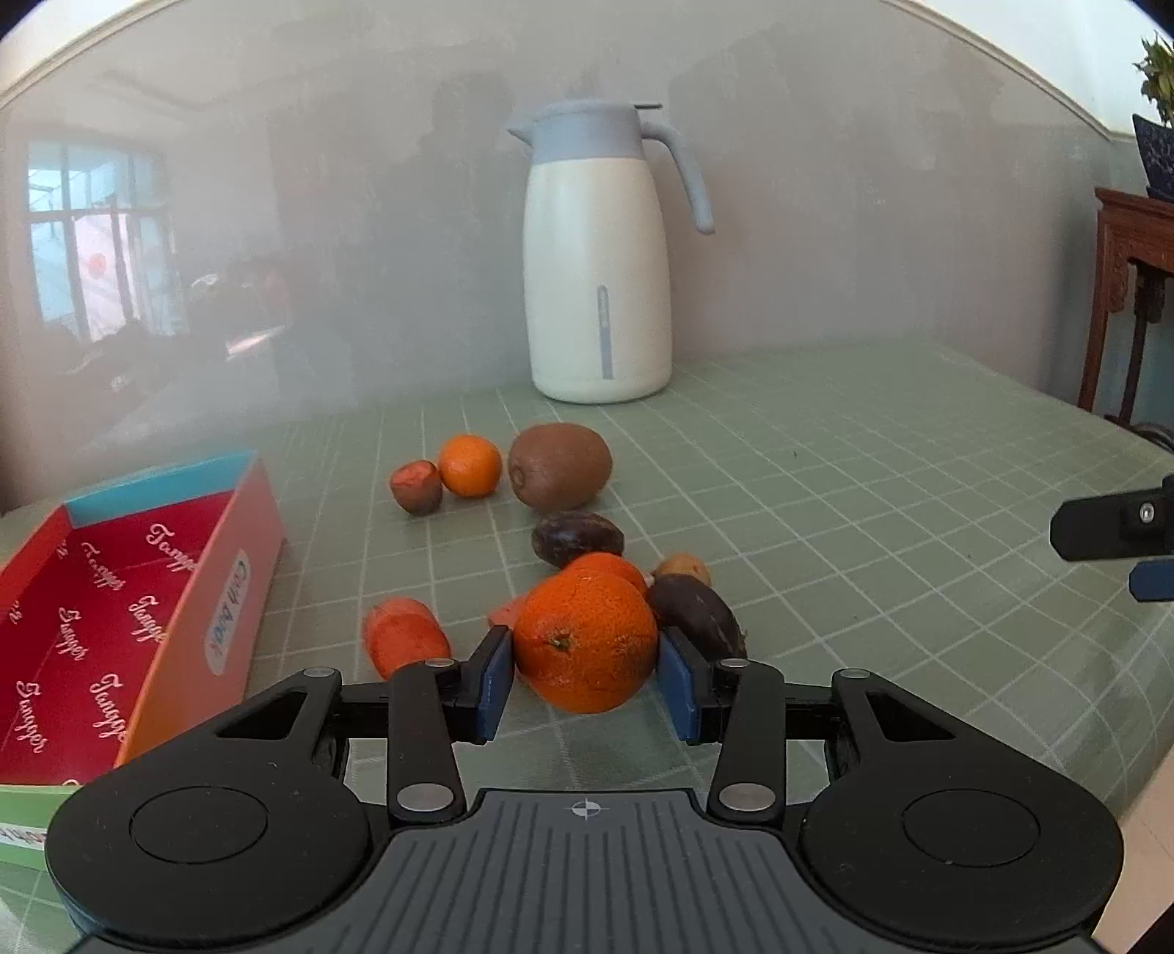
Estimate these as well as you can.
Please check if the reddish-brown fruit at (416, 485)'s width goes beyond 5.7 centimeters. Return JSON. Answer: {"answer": false}
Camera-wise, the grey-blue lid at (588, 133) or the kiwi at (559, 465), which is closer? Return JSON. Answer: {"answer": "kiwi"}
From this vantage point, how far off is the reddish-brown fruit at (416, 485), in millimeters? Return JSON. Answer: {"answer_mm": 306}
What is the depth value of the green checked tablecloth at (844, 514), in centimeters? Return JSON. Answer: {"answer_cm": 28.9}
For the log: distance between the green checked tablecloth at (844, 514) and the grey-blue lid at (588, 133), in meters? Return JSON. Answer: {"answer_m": 0.347}
